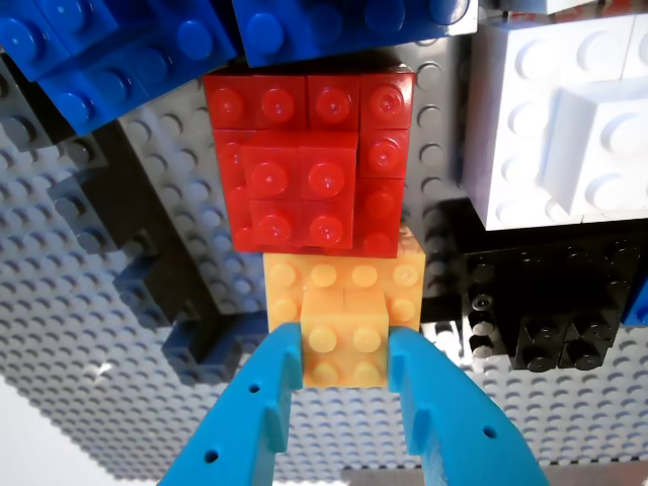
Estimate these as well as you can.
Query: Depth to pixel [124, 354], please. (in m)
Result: 0.128 m, roughly.
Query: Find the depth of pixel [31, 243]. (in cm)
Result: Roughly 10.1 cm.
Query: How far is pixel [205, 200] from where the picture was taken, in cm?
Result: Its depth is about 9.0 cm.
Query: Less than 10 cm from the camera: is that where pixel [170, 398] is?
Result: no
